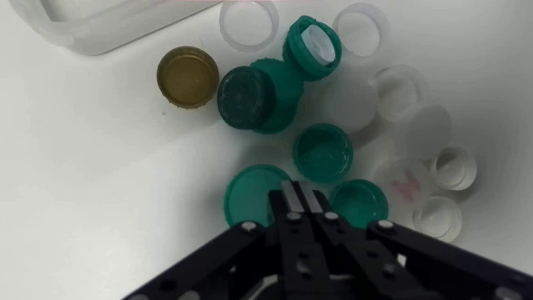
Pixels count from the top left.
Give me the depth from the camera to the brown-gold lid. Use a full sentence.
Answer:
The distance between the lens and the brown-gold lid is 21.2 centimeters.
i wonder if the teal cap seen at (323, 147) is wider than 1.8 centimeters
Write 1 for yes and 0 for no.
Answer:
1
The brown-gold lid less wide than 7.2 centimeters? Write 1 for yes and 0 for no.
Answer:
1
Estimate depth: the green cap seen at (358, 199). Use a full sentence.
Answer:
The picture puts the green cap seen at (358, 199) at a depth of 22.1 centimeters.
